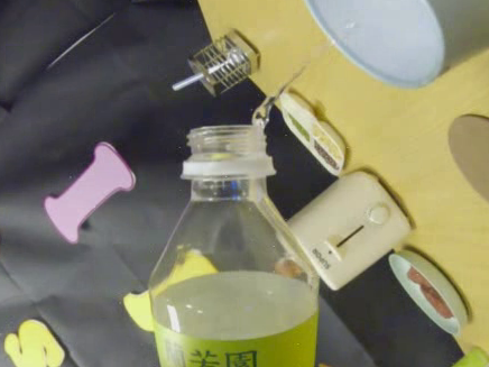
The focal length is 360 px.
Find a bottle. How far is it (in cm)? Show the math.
Pixel: (233, 280)
Edges: (154, 317), (316, 317)
Size in pixels = 316 - 154 = 162 px
Actual size: about 5.4 cm
Depth = focal length * actual size / size in pixels = 360 * 5.4 / 162 = 12.0 cm
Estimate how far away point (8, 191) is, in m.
0.934
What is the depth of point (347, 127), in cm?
55.8
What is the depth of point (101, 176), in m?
0.874
